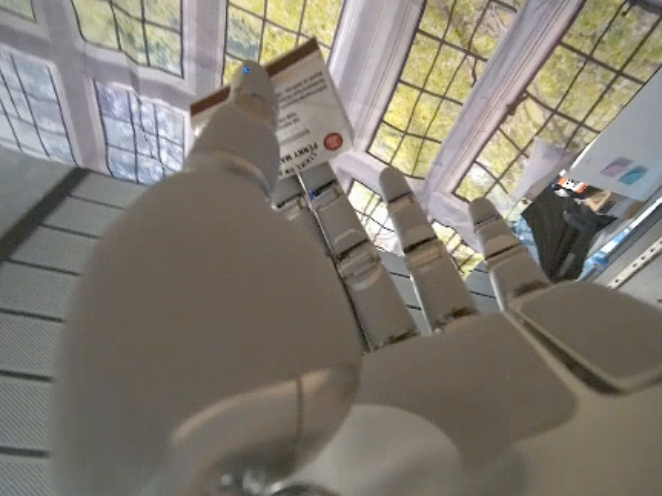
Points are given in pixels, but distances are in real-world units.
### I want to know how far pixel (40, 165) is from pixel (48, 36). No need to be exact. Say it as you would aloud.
One hundred twenty-seven centimetres

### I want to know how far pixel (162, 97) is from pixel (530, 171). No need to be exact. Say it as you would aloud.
Seventy centimetres

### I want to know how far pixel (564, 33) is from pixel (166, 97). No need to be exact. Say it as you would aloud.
Sixty-seven centimetres

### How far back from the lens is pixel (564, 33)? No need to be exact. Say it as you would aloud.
Fifty-one centimetres

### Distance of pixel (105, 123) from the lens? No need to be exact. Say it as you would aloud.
Seventy-one centimetres

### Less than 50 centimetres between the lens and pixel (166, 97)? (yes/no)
No

